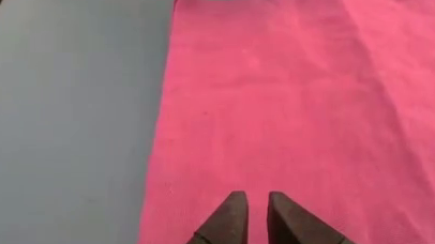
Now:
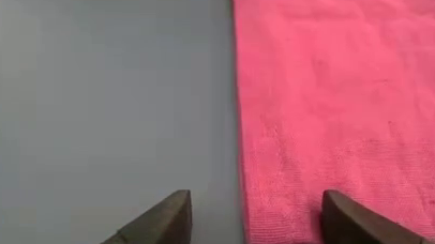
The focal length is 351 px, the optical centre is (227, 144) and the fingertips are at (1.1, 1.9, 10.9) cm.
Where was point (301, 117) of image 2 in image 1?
[204, 196]
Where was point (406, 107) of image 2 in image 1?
[307, 181]
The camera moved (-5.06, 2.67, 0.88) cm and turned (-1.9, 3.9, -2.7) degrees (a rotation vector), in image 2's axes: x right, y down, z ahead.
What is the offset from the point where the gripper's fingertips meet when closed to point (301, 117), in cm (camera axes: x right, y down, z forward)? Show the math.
Same point in image 1: (204, 196)
Lens distortion: small
Corrected for the turn = (204, 196) rotated by (1.9, -3.9, 2.7) degrees = (178, 183)
Parallax in x = 178 - 301 = -123 px
Pixels from centre = 178 - 227 = -49 px
Depth = (focal length * move right - pixels from centre * move ahead) / parallax = (351 * (-5.06) - (-49) * 0.88) / (-123) = (-1776.06 - (-43.12)) / (-123) = -1732.94 / (-123) = 14.1 cm
Right of the camera = (x - centre x) * depth / focal length = (301 - 227) * 14.1 / 351 = 3.0 cm
Down from the camera = (y - centre y) * depth / focal length = (117 - 144) * 14.1 / 351 = -1.1 cm
From the fingertips = (right, down, depth) - fingertips = (3.0, -1.1, 14.1) - (1.1, 1.9, 10.9) = (1.9, -3.0, 3.2) cm
Between the fingers? no
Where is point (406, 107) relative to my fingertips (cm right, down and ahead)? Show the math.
Same point in image 1: (307, 181)
Lens distortion: small
Corrected for the turn = (307, 181) rotated by (1.9, -3.9, 2.7) degrees = (280, 172)
Parallax in x = 280 - 406 = -126 px
Pixels from centre = 280 - 227 = 53 px
Depth = (focal length * move right - pixels from centre * move ahead) / parallax = (351 * (-5.06) - 53 * 0.88) / (-126) = (-1776.06 - 46.64) / (-126) = -1822.7 / (-126) = 14.5 cm
Right of the camera = (x - centre x) * depth / focal length = (406 - 227) * 14.5 / 351 = 7.4 cm
Down from the camera = (y - centre y) * depth / focal length = (107 - 144) * 14.5 / 351 = -1.5 cm
From the fingertips = (right, down, depth) - fingertips = (7.4, -1.5, 14.5) - (1.1, 1.9, 10.9) = (6.3, -3.4, 3.6) cm
Between the fingers? no
